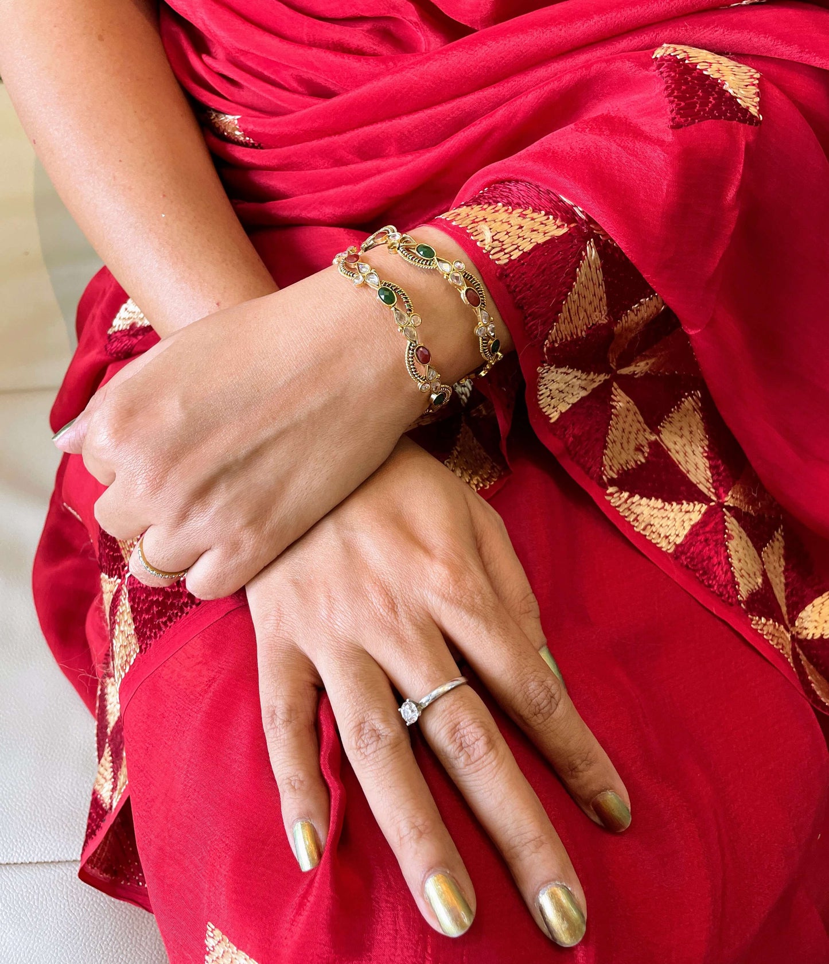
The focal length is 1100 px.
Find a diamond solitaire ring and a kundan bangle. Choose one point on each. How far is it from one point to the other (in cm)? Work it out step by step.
Diamond solitaire ring: at (421, 704), depth ≈ 32.5 cm
Kundan bangle: at (403, 324), depth ≈ 34.9 cm
Gap in the image plane ≈ 11.6 cm
Depth gap = 34.9 − 32.5 = 2.4 cm
Distance = √(gap in the image plane² + depth gap²) = √(11.6² + 2.4²) = 11.8 cm
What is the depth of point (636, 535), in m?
0.383
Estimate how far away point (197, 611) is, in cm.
36.4
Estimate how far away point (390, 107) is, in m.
0.408
